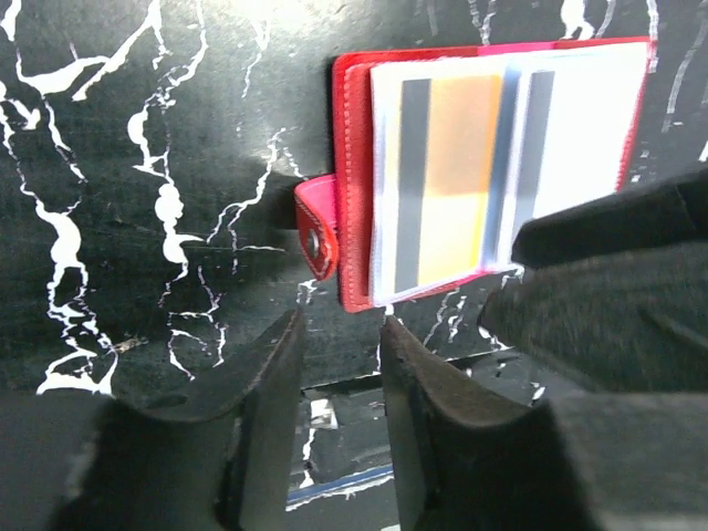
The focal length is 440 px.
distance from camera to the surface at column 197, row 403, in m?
0.073 meters
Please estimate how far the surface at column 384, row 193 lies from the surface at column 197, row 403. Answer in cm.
11.1 centimeters
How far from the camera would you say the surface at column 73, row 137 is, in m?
0.128 meters
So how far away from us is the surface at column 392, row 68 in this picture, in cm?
14.5 centimeters
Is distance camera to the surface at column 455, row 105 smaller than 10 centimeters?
No
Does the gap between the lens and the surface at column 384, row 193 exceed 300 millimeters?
No
